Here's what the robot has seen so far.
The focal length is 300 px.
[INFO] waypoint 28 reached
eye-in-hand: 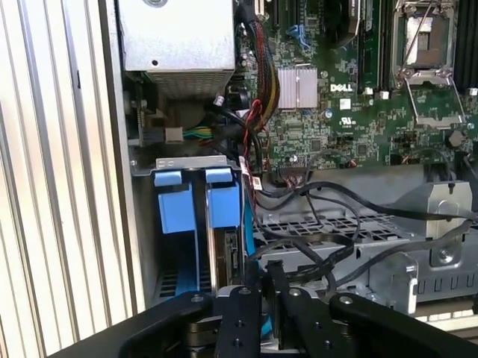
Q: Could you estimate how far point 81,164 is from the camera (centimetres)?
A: 31.6 cm
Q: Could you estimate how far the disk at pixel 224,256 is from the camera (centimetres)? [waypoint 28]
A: 20.7 cm
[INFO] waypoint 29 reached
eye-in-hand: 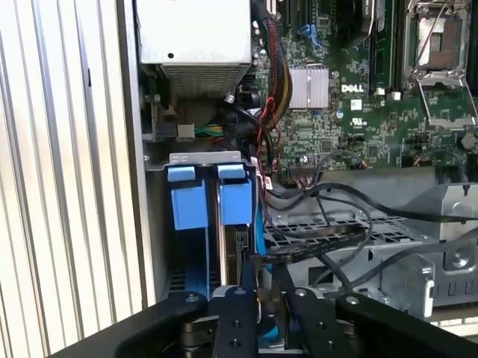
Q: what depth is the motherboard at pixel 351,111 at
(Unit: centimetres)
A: 33.6 cm
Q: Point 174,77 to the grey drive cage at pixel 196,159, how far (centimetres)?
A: 5.9 cm
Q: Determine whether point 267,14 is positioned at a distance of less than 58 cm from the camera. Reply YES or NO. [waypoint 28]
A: YES
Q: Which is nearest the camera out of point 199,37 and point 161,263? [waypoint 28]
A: point 199,37
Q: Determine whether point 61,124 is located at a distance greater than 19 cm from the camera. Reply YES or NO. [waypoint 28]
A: YES
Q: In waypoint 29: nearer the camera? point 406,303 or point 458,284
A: point 406,303
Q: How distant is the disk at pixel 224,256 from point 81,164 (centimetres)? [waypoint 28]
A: 20.5 cm
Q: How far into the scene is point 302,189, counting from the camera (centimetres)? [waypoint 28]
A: 34.0 cm
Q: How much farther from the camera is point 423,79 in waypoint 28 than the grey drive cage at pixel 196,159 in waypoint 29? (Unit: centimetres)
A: 15.6 cm
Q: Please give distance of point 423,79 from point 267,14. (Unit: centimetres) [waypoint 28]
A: 19.5 cm
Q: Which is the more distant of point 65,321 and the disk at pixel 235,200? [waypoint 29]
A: point 65,321
